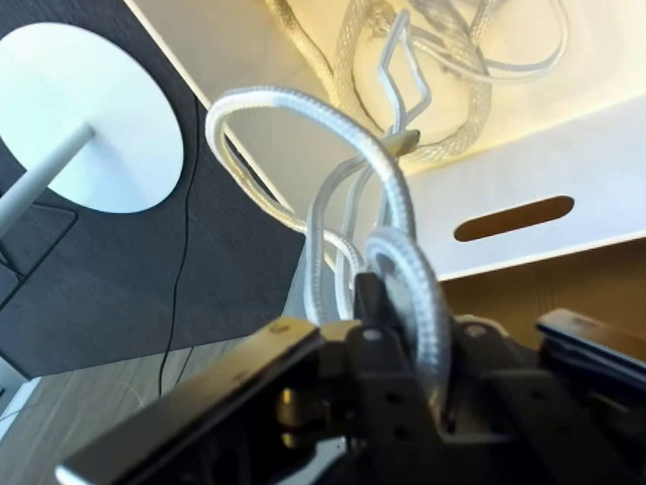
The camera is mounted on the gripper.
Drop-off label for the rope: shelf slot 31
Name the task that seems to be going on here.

Moving rope into or out of a box

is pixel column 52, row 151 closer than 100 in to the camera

Yes

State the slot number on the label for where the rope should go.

The rope should go in shelf slot 31.

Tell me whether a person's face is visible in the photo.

No, none is visible.

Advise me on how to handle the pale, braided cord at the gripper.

Keep a firm grip on it and lift slowly so its loops don't snag or tangle.

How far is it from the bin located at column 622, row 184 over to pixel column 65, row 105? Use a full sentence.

Going straight from the bin located at column 622, row 184 to pixel column 65, row 105 covers 58.0 in.

